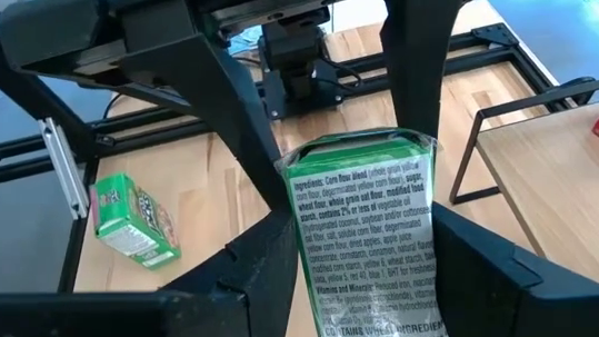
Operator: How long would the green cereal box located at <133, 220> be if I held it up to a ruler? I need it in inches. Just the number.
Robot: 5.3
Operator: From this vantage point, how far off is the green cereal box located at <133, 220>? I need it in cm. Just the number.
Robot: 39.8
